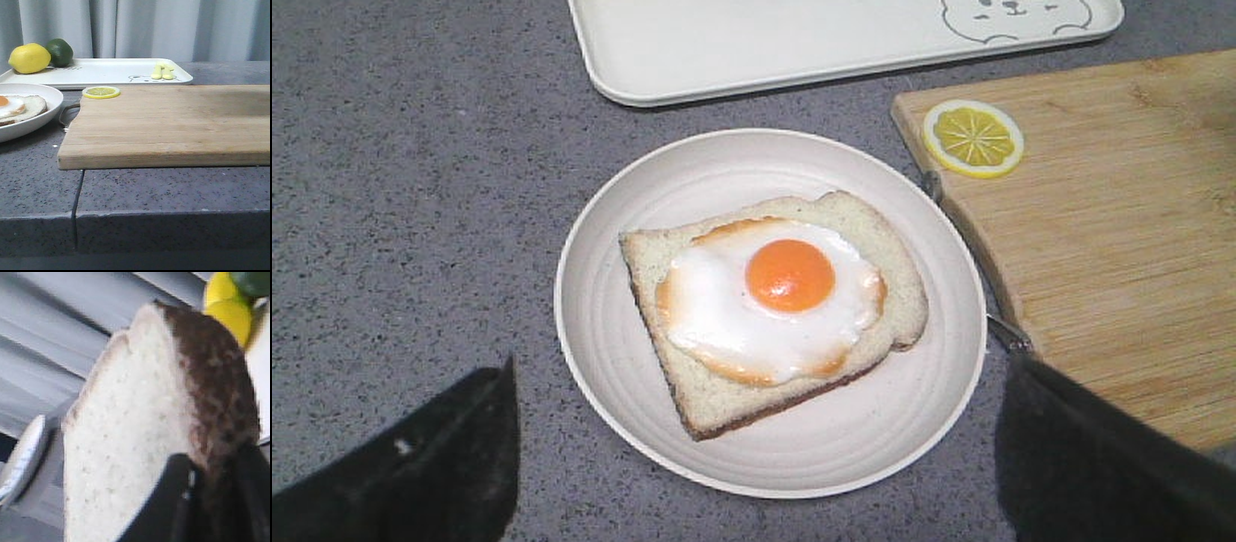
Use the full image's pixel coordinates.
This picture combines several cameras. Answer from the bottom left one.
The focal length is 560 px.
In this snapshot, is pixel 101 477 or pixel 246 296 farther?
pixel 246 296

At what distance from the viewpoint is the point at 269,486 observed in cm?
9.5

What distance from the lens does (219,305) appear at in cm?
61.9

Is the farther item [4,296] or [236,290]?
[4,296]

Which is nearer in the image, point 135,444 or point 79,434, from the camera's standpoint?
point 135,444

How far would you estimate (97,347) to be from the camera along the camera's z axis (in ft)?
3.57

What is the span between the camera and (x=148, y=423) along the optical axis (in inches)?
5.39

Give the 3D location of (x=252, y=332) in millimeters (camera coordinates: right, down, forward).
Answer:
(134, -85, 636)

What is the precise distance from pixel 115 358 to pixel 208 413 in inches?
2.49

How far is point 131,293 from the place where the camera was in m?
0.91

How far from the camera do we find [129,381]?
153 mm

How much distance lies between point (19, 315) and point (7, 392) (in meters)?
0.41

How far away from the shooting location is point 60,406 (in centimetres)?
139.7

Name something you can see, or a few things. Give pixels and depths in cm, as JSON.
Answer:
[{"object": "square bread slice", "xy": [144, 432], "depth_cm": 14.1}]

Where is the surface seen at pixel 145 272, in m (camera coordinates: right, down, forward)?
(0.014, -0.204, 0.852)

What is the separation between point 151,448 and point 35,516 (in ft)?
3.45

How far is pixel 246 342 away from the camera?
0.64 m

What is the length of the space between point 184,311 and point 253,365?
1.597ft
